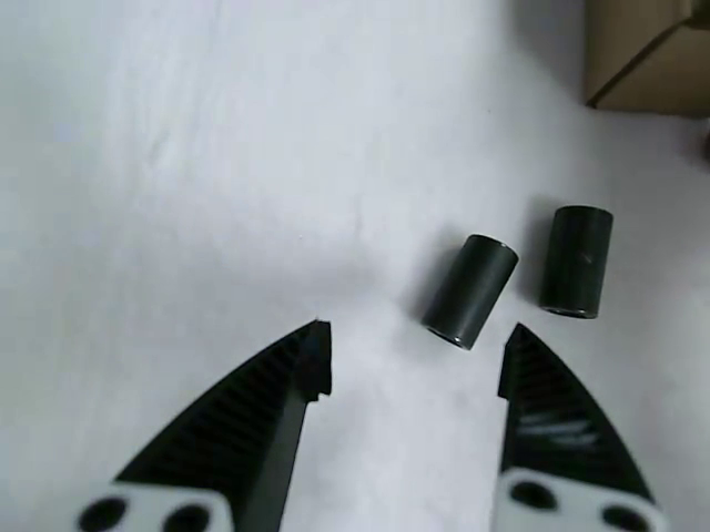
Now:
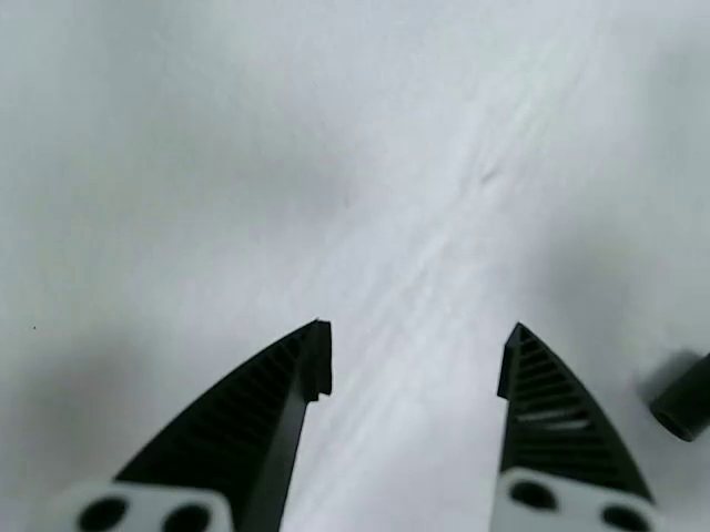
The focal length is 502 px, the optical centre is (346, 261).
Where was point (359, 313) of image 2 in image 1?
[63, 347]
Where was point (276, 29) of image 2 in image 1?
out of view
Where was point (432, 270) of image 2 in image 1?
[131, 263]
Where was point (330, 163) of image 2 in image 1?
out of view
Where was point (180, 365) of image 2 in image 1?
out of view
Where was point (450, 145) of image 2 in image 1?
[99, 114]
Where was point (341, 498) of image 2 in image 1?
out of view
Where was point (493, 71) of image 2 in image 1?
[116, 15]
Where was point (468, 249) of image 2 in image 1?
[165, 222]
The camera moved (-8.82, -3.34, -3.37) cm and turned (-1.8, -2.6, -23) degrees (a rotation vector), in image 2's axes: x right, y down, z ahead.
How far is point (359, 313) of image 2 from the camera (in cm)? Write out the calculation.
Match in image 1: (63, 347)
Lens distortion: small
Without the rotation = (63, 347) rotated by (1.8, 2.6, 23) degrees = (85, 220)
Parallax in x = 85 - 359 = -274 px
Pixels from centre = 85 - 346 = -261 px
Depth = (focal length × move right - pixels from centre × move ahead) / parallax = (502 × (-8.82) - (-261) × (-3.37)) / (-274) = (-4427.64 - 879.57) / (-274) = -5307.21 / (-274) = 19.4 cm
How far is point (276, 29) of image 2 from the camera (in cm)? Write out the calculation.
Match in image 1: out of view, so can't triangulate
Depth by eye ≈ 20.0 cm
